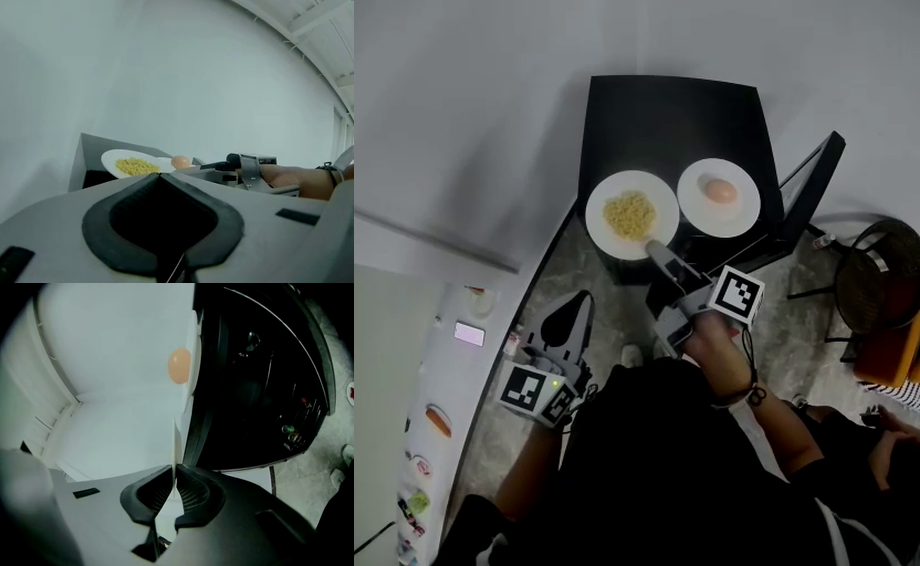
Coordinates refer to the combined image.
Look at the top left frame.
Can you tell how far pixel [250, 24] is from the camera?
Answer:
1.096 m
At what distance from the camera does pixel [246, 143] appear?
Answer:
1.249 m
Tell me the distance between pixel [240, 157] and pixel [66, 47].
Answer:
0.797 m
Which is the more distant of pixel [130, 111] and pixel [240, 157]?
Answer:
Pixel [130, 111]
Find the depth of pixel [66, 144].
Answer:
0.733 m
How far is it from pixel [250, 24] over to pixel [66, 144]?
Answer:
2.183 m
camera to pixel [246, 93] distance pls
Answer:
1.177 m
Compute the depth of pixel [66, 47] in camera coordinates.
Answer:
0.392 m
